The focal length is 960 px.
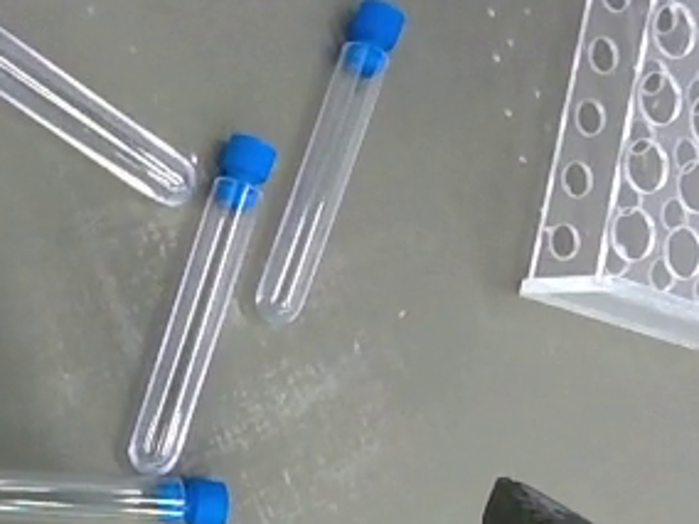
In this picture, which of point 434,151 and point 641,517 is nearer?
point 434,151

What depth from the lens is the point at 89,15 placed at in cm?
23.6

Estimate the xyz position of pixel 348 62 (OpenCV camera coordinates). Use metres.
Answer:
(-0.001, -0.052, 0.265)

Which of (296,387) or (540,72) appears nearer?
(296,387)

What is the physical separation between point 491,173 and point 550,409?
73 millimetres

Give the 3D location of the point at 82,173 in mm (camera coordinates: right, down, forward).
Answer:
(-65, -22, 233)

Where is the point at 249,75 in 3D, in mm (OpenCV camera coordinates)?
(-26, -48, 256)

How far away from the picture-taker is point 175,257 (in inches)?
9.57

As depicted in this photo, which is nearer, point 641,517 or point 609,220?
point 609,220

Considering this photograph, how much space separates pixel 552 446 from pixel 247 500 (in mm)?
101

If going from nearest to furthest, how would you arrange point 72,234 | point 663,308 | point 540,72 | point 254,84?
point 72,234
point 254,84
point 663,308
point 540,72

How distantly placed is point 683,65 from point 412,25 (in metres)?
0.075

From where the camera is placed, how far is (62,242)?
22.9cm

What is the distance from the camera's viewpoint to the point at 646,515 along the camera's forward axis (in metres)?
0.314

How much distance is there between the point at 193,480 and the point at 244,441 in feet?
0.063

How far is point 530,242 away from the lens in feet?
0.978

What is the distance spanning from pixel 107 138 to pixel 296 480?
10.2 centimetres

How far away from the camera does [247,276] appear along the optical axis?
0.252 metres

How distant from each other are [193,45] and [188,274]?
0.058m

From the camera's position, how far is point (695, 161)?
0.286 metres

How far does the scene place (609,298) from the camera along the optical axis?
0.276 m

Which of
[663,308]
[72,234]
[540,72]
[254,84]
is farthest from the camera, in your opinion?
[540,72]

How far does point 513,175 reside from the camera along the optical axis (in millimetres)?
296
